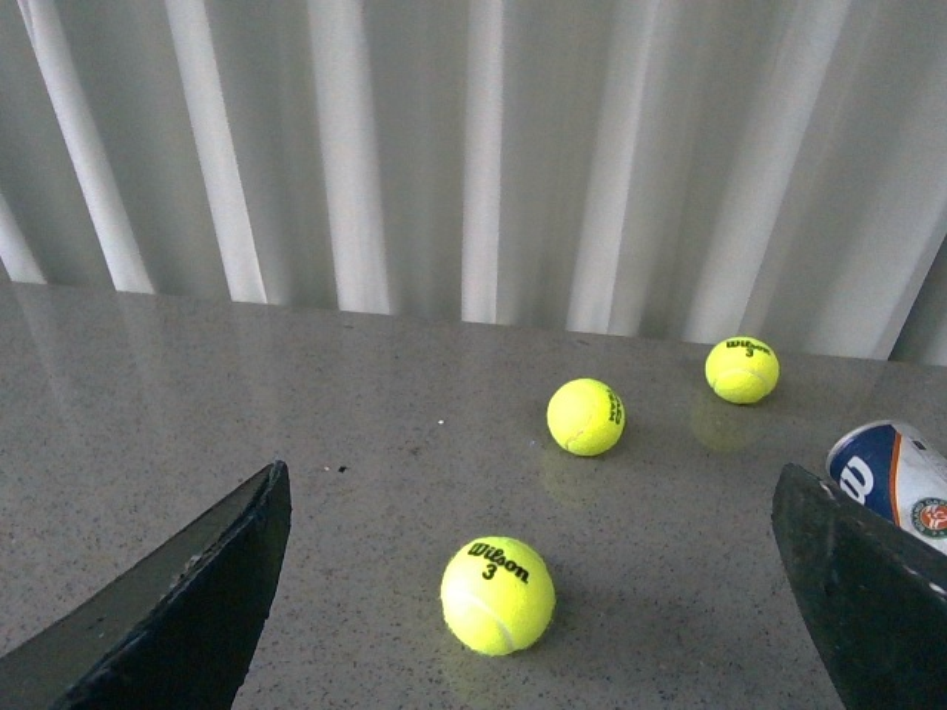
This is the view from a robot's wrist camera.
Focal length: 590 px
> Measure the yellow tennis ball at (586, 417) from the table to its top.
60 mm
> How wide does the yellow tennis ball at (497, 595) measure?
66 mm
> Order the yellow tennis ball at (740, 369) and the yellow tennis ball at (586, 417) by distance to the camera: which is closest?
The yellow tennis ball at (586, 417)
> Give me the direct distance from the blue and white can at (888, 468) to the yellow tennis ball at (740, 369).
195 mm
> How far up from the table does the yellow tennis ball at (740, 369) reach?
56 mm
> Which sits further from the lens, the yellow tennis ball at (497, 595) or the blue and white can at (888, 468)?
The blue and white can
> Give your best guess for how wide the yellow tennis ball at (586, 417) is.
65 mm
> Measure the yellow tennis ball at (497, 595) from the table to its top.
61 mm
